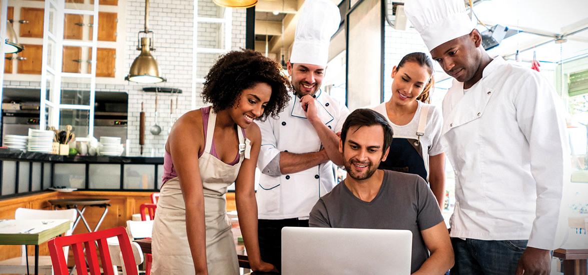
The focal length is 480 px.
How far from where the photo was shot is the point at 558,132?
4.87 feet

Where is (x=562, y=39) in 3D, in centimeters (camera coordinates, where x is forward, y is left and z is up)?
(365, -205, 75)

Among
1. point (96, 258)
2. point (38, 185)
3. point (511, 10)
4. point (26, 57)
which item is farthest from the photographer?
point (26, 57)

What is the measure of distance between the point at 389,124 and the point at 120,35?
25.8 feet

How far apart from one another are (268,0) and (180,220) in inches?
296

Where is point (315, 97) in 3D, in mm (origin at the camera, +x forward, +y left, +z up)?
(2297, -101, 193)

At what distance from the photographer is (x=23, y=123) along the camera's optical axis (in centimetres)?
879

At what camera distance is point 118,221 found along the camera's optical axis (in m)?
6.10

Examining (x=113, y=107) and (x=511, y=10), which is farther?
(x=113, y=107)

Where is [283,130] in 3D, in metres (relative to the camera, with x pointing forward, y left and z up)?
(2.26, 0.05, 0.03)

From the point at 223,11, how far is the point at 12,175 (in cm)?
388

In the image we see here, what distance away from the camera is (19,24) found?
8578 millimetres

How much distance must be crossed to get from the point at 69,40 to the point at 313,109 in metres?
6.66

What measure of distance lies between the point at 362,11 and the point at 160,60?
3.87 meters

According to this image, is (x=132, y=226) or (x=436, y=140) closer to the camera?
(x=436, y=140)

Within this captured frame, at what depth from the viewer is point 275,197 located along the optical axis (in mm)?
2186

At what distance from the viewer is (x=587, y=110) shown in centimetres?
328

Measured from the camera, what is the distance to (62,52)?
7.53m

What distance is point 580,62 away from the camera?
3.49 m

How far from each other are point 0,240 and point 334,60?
8.06 m

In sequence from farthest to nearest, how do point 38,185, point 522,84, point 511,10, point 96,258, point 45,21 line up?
point 45,21 → point 38,185 → point 511,10 → point 96,258 → point 522,84

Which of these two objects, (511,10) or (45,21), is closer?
(511,10)

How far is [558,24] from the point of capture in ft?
13.2
